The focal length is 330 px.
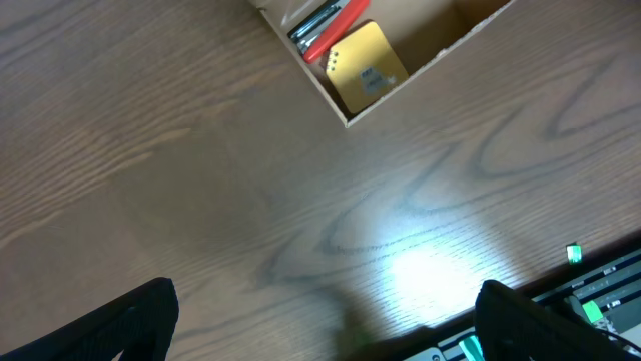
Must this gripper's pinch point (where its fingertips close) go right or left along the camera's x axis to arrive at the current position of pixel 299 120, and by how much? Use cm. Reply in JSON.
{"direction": "left", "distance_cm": 2.8}

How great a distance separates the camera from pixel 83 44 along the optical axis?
416 millimetres

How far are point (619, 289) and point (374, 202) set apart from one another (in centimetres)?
30.4

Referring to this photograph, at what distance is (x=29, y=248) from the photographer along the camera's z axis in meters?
0.46

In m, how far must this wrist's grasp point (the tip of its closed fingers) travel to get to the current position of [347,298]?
0.36

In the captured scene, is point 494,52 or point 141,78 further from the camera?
point 141,78

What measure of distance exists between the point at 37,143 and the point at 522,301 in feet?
1.88

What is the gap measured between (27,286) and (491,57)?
27.47 inches

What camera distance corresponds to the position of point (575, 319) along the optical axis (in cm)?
38.5

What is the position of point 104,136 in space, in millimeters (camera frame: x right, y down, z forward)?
(-290, -59, 429)

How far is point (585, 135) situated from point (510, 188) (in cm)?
10.3

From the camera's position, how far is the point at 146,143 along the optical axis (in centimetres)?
42.5

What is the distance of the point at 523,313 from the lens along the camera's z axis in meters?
0.07

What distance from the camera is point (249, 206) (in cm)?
42.4

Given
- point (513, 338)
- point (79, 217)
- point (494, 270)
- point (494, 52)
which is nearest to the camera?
point (513, 338)

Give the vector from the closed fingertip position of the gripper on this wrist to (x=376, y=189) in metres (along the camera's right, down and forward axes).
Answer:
(0.067, -0.024, 0.313)

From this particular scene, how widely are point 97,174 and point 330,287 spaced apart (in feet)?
1.14

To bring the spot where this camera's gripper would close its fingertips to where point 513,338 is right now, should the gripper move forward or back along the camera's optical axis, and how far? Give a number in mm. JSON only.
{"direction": "back", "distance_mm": 18}

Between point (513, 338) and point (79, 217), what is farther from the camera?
point (79, 217)

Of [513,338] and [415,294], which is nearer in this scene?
[513,338]

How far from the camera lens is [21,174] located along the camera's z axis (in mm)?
446

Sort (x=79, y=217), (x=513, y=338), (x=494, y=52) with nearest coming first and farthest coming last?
1. (x=513, y=338)
2. (x=494, y=52)
3. (x=79, y=217)

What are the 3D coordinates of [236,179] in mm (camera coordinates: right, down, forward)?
(-111, -2, 421)

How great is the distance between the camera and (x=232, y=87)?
1.336 ft

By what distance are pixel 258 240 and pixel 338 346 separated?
179 mm

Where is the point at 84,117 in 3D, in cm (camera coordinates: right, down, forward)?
(-31.7, -8.4, 42.8)

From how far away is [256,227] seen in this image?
0.43 m
